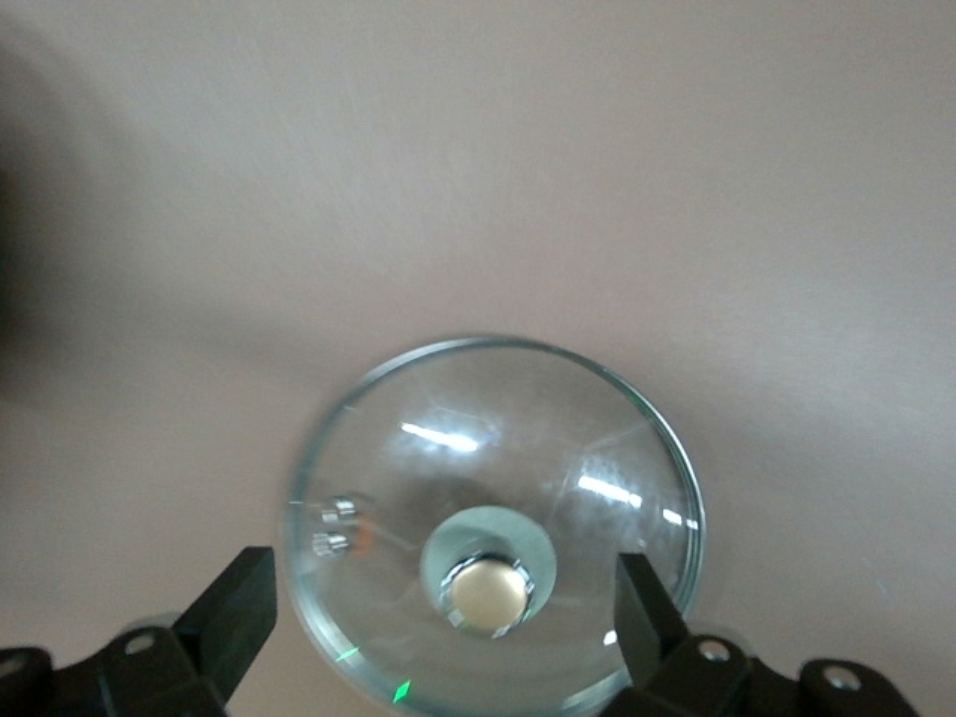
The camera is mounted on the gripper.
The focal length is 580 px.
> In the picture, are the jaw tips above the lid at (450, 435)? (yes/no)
No
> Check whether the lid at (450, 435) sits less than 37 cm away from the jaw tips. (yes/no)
Yes
